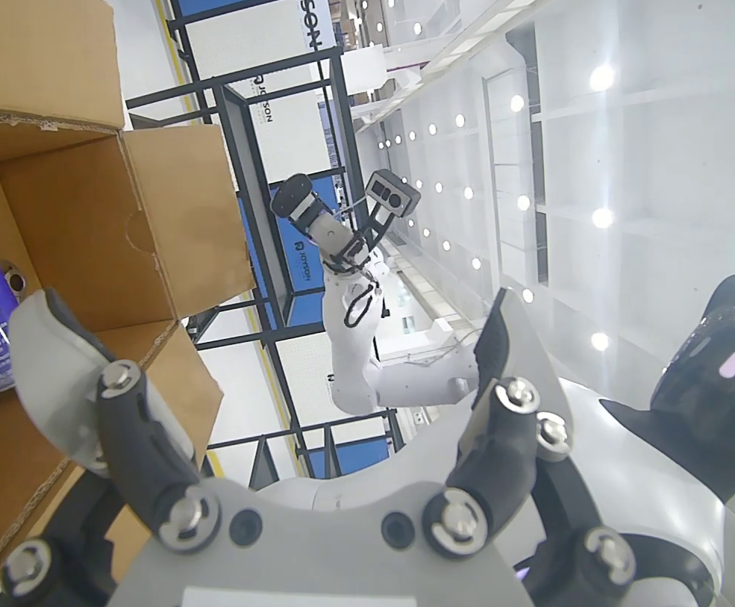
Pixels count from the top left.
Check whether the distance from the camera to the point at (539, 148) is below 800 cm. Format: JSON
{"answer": true}

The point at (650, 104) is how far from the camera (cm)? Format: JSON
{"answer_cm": 416}

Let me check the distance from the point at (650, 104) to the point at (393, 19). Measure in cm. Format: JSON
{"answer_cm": 446}

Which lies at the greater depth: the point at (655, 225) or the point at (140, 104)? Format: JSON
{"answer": "point at (655, 225)"}

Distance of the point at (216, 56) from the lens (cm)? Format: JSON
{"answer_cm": 251}

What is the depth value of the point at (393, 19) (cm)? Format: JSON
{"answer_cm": 614}

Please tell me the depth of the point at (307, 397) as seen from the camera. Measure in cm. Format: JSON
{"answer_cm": 367}

